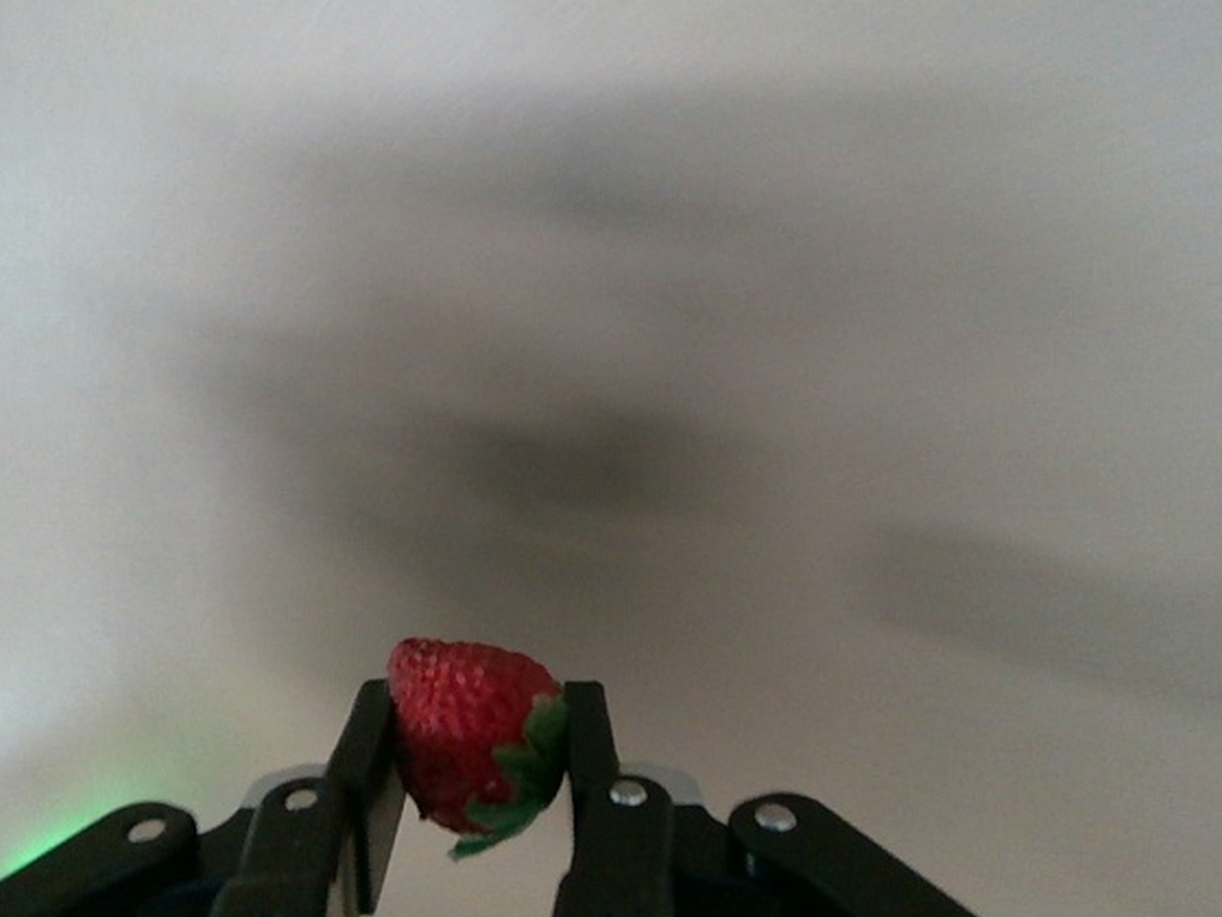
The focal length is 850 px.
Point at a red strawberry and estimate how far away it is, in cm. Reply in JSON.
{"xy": [478, 708], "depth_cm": 14.0}
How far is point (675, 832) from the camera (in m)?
0.12
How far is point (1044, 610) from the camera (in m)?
0.23
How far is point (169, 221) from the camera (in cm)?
33.2
